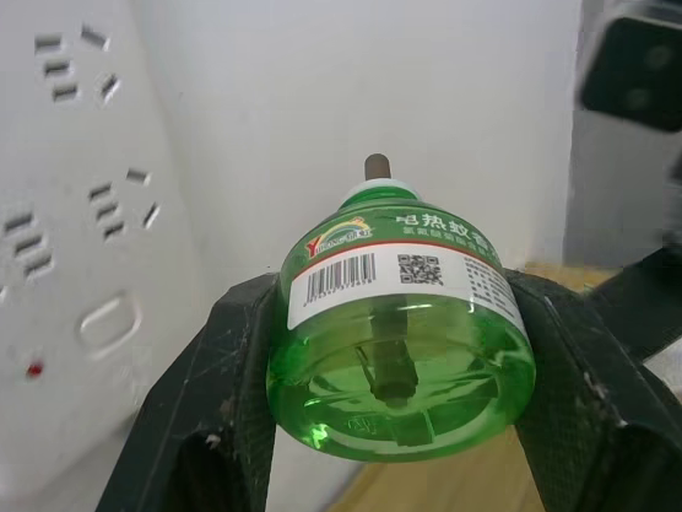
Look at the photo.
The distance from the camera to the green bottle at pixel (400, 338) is 6.7cm.
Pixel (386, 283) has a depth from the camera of 6.8cm.
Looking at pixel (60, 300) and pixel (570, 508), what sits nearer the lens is pixel (570, 508).
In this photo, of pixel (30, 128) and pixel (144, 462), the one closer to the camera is pixel (144, 462).
